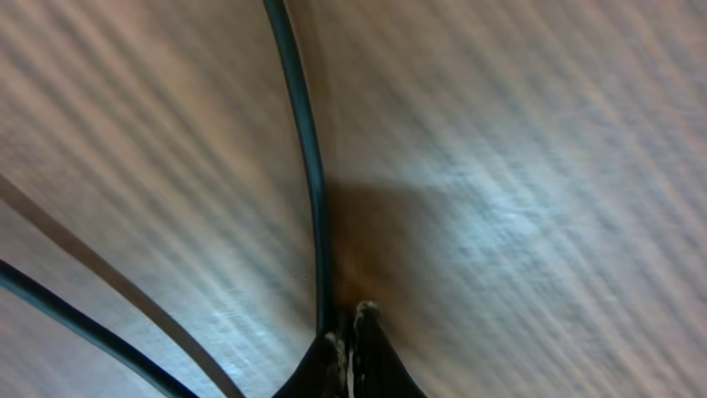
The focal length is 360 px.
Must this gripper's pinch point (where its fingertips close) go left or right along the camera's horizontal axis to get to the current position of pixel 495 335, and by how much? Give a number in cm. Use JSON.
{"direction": "right", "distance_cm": 4.0}

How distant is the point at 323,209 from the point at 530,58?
0.062m

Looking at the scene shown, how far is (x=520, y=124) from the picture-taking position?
8.8 centimetres

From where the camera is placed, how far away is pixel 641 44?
84mm

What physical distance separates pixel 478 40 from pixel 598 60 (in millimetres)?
29

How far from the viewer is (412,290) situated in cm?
9.7

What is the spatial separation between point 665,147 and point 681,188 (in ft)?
0.039

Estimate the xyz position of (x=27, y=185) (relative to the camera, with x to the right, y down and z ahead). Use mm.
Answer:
(-85, -4, 92)

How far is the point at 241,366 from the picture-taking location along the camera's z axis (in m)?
0.102

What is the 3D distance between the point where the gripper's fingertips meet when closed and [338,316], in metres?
0.005

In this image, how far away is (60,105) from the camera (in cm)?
8.8

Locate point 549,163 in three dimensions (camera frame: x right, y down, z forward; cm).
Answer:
(4.9, -0.9, 8.9)

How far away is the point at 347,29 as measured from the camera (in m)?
0.084

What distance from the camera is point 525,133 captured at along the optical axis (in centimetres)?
8.8

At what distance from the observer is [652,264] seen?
95 millimetres

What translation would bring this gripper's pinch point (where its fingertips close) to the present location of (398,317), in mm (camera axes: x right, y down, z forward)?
(13, -1, 3)

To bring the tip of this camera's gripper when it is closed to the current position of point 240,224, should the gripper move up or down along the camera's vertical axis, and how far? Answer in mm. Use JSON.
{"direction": "up", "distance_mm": 27}

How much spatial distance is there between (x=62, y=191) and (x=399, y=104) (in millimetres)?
90

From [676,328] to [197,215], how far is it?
0.440 ft

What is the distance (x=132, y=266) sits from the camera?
96mm

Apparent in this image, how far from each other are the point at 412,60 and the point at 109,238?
0.297 ft

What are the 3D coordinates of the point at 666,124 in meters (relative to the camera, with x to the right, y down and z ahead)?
(0.077, -0.019, 0.088)
